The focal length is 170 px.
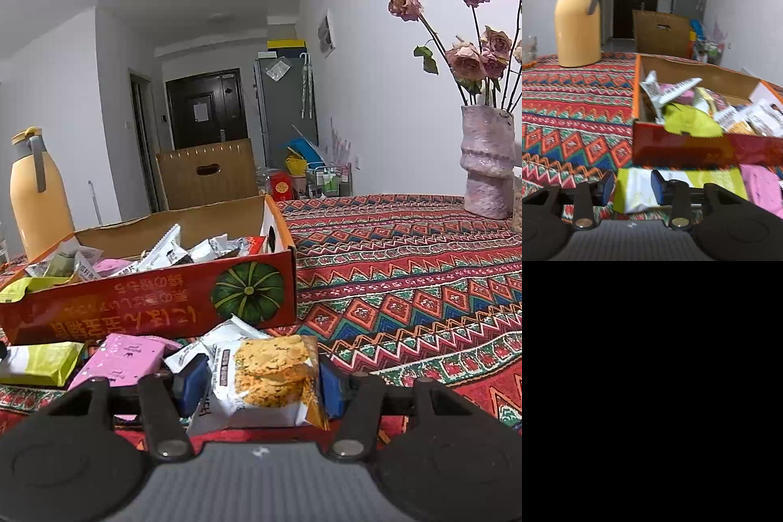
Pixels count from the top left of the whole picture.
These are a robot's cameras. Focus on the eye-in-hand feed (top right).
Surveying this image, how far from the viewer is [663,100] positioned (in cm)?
21.8

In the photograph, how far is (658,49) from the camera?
100.4 cm

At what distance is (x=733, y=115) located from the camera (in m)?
0.246

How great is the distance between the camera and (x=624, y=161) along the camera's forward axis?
204 millimetres

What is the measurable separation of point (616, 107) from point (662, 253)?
0.265 metres

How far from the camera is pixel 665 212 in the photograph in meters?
0.158

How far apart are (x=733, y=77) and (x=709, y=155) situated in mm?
264

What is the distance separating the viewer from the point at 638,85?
0.209 m

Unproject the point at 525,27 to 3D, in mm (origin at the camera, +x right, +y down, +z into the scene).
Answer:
(-2124, -1841, 1783)

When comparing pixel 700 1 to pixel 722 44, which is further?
pixel 700 1

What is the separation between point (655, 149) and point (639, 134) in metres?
0.027

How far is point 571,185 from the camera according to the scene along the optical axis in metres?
0.164

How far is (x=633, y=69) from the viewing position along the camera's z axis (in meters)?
0.425

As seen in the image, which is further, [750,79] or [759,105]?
[750,79]

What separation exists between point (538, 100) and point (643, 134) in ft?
0.869

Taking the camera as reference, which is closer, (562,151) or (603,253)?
(603,253)

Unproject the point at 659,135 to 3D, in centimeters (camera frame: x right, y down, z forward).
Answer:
(0.7, 0.5, 16.3)
